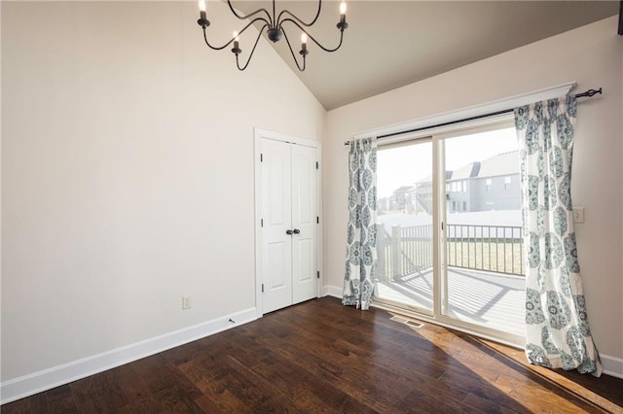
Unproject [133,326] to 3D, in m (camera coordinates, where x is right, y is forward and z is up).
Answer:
(-1.55, 2.50, -1.04)

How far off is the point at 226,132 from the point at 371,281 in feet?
8.13

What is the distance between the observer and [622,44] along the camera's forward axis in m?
2.14

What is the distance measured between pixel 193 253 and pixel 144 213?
1.95 ft

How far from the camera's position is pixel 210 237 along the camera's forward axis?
299cm

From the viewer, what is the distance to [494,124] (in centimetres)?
279

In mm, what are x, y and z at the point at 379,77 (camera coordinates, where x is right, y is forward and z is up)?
(795, 3377, 1528)

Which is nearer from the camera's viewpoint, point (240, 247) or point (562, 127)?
point (562, 127)

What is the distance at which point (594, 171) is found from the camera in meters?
2.25

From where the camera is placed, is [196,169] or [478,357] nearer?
[478,357]

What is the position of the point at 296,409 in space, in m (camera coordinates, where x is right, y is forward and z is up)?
(-0.10, 1.86, -1.31)

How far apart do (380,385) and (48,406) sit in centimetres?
227

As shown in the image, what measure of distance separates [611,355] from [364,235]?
2.31 m

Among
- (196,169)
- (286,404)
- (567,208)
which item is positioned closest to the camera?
(286,404)

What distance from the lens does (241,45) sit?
329cm

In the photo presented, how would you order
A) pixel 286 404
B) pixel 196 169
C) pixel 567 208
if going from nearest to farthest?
1. pixel 286 404
2. pixel 567 208
3. pixel 196 169

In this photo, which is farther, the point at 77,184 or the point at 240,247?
the point at 240,247

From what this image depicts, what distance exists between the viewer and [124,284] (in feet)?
8.05

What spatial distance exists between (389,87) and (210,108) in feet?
6.87

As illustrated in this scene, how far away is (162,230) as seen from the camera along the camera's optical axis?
2672mm

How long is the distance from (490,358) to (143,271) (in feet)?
10.2

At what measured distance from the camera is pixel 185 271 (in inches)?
111

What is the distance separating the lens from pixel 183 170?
9.16ft
